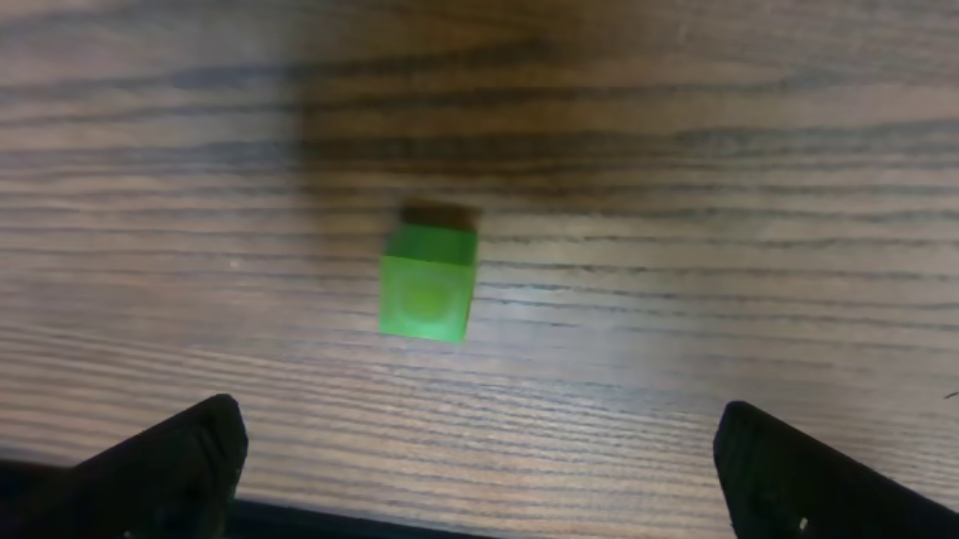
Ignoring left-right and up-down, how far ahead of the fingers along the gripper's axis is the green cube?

5 centimeters

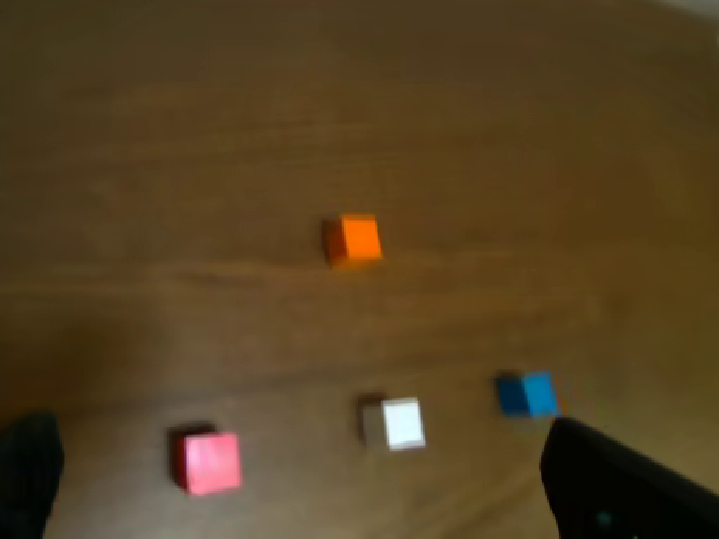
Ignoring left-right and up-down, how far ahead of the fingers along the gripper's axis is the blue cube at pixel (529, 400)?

21 centimeters

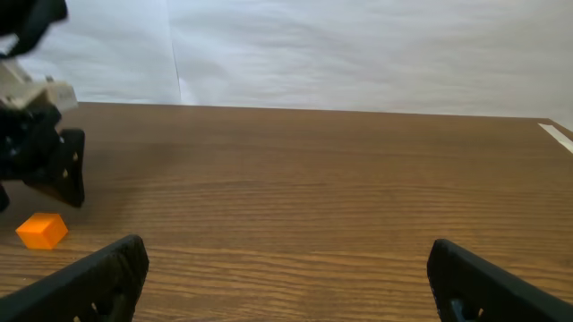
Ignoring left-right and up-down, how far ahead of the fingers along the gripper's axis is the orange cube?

15 centimeters

